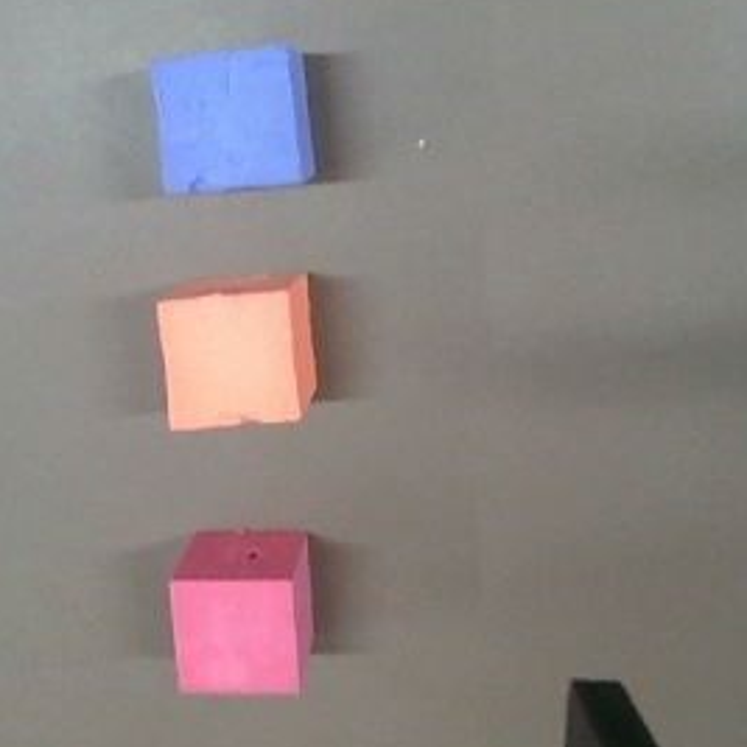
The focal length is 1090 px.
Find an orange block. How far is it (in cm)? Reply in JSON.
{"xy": [236, 339], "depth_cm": 48.8}
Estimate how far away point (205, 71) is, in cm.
46.6
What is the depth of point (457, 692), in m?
0.576
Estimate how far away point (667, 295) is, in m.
0.522
